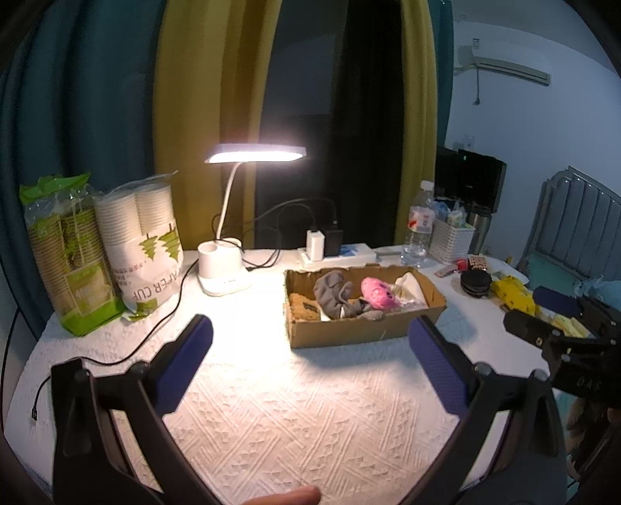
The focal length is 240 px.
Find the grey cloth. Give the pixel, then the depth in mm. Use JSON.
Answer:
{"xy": [336, 293], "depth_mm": 376}

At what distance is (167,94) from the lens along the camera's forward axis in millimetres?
383

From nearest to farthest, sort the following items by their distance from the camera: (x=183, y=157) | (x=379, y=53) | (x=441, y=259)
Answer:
(x=183, y=157) → (x=441, y=259) → (x=379, y=53)

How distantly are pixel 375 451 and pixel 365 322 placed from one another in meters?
0.180

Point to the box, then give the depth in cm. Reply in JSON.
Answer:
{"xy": [361, 330], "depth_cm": 33.1}

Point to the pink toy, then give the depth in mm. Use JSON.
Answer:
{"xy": [377, 292], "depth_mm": 358}

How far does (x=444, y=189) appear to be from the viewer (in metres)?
1.645

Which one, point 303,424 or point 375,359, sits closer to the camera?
point 303,424

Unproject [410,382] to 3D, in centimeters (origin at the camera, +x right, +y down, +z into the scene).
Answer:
(14.9, 18.9, 28.4)

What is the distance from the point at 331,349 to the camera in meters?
0.341

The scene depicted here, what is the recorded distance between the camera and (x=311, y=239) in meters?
0.520

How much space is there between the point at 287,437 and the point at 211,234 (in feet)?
1.703

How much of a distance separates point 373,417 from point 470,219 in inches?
25.75

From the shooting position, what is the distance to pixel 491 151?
5.011ft

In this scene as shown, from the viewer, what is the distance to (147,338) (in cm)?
29.2

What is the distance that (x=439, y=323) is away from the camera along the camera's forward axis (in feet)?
1.295

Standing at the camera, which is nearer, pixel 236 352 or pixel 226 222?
pixel 236 352

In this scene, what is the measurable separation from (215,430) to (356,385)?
193 mm

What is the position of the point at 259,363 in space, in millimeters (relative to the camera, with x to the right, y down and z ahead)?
(-69, 158, 306)

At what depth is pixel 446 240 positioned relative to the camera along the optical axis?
1.954 ft
